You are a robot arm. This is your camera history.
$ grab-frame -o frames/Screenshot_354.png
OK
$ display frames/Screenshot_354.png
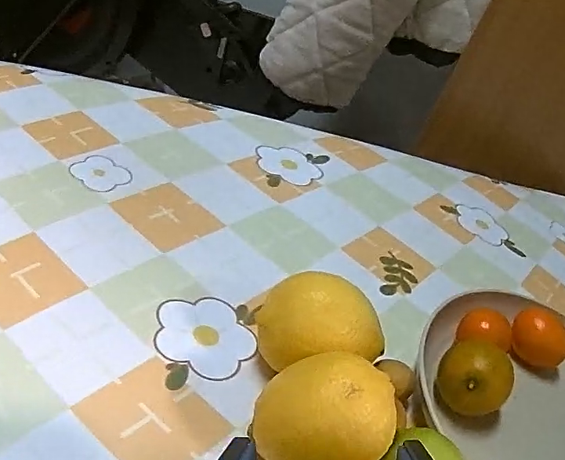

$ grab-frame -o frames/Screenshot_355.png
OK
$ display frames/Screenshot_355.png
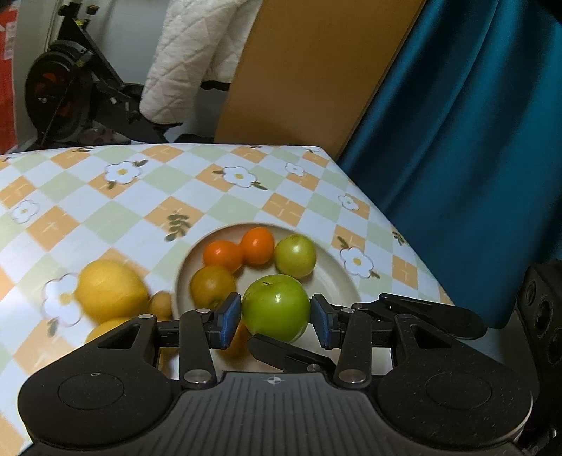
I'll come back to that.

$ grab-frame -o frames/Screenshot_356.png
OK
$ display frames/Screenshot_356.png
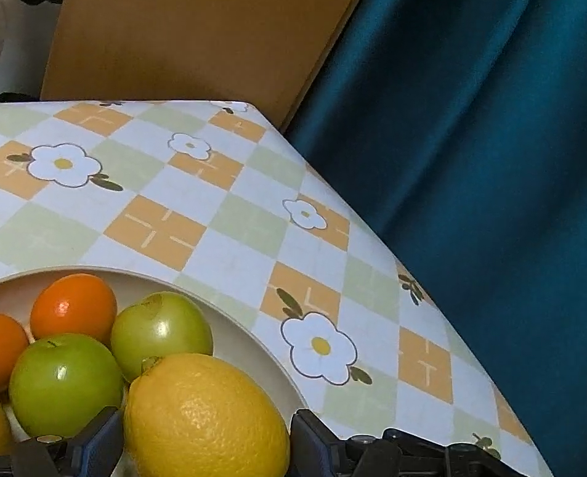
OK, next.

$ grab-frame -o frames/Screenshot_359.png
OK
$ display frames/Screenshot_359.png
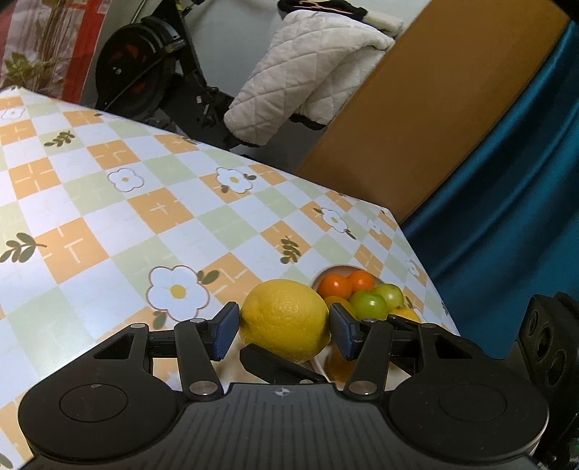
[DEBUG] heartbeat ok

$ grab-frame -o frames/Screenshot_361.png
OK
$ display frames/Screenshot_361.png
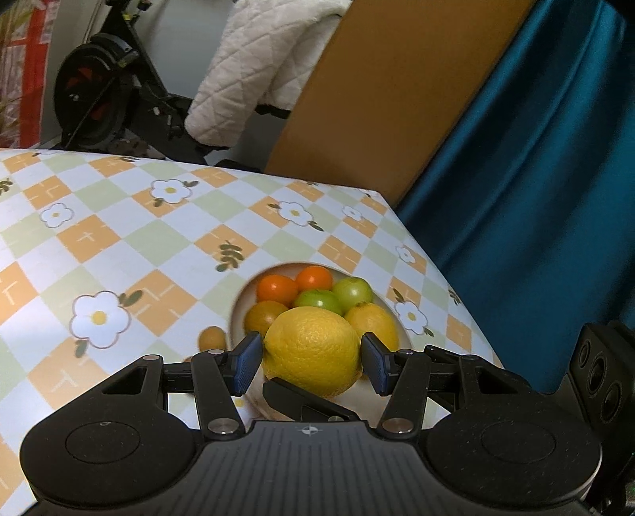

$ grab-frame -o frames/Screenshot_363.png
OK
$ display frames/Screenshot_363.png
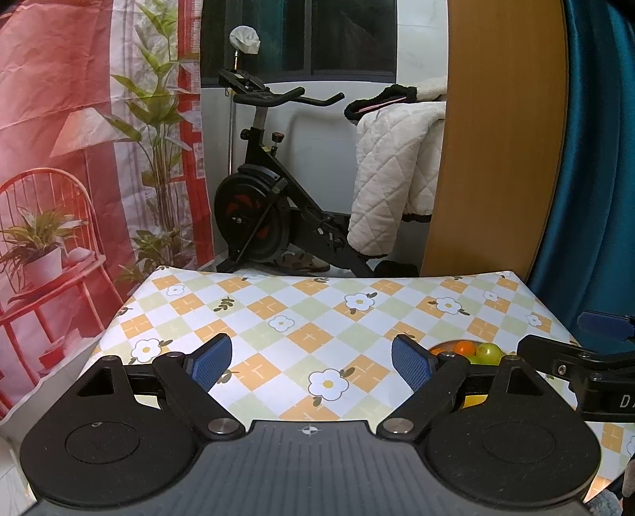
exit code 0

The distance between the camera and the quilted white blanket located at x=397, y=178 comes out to 83 cm.
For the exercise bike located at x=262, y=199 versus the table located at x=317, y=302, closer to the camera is the table.
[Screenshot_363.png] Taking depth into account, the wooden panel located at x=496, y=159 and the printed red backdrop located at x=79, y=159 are 111 cm apart.
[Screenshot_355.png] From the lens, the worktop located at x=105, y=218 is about 26 cm away.
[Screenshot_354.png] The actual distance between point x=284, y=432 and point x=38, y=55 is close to 127 cm.
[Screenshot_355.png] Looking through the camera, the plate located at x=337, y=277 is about 30 cm away.
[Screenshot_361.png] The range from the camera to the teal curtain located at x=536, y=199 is 42 cm.
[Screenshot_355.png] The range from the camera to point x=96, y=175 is 30 cm.
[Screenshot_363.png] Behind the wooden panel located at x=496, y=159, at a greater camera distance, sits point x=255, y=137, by 64 cm.
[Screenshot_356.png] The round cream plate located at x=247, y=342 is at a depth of 23 cm.
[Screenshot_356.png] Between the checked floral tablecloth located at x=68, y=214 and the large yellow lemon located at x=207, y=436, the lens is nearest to the large yellow lemon.
